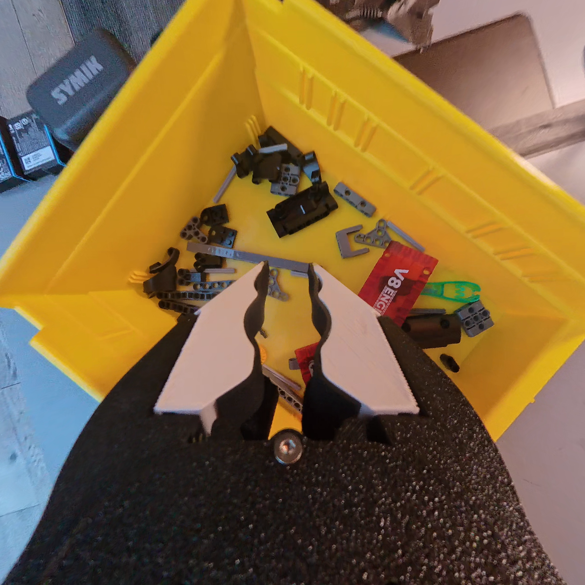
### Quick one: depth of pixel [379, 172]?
Around 16.9 cm

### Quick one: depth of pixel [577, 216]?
Around 11.1 cm

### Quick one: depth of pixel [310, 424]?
Around 20.5 cm

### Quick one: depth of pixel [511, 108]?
Around 20.8 cm

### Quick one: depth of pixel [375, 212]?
Around 21.1 cm

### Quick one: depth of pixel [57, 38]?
Around 87.6 cm

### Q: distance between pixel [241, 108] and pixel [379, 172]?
Around 10.9 cm

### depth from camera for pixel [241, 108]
Around 17.8 cm

